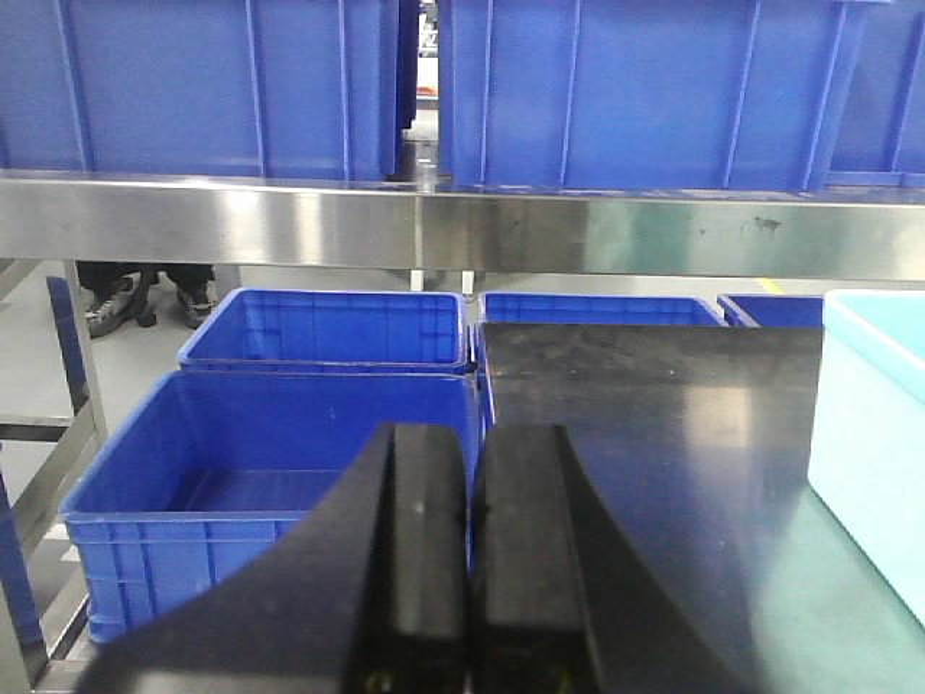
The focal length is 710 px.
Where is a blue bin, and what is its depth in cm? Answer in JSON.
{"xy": [223, 459], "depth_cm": 117.1}
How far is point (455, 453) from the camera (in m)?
0.114
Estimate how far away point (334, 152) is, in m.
0.562
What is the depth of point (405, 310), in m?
1.366
